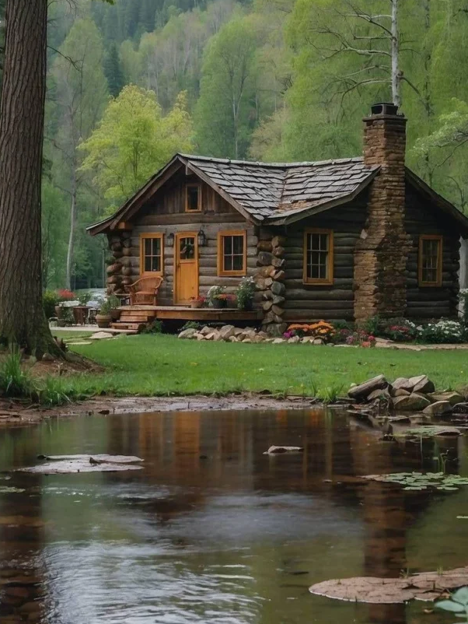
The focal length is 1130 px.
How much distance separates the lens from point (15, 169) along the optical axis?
18794mm

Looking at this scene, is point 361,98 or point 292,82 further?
point 292,82

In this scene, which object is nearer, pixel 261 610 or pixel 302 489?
pixel 261 610

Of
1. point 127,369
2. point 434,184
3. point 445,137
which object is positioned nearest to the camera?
point 127,369

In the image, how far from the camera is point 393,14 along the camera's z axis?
42.0 metres

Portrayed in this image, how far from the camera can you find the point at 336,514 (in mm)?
8022

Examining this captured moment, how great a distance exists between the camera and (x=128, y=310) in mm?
32799

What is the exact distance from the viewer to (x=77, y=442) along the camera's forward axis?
11850 millimetres

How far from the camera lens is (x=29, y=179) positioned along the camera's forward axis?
18.9 m

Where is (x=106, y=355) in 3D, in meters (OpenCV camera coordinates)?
(-2.45, 0.83, 21.72)

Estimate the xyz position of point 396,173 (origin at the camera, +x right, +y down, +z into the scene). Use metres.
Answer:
(4.47, -3.79, 30.82)

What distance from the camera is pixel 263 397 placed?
1618 cm

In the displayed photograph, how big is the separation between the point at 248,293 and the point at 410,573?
2405cm

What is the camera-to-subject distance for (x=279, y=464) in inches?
411

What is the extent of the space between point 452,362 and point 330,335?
7909 mm

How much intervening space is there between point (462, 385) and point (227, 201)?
1505 cm

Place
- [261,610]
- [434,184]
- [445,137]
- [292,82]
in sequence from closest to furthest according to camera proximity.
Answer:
[261,610] < [445,137] < [434,184] < [292,82]

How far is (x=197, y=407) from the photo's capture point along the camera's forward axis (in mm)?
15134

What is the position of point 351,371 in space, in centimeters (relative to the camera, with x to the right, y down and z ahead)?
(201, 102, 1927)

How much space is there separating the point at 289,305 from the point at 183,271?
13.6 ft

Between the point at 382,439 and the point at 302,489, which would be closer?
the point at 302,489

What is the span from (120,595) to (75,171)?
72.2 m

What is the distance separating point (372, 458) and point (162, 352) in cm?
1272
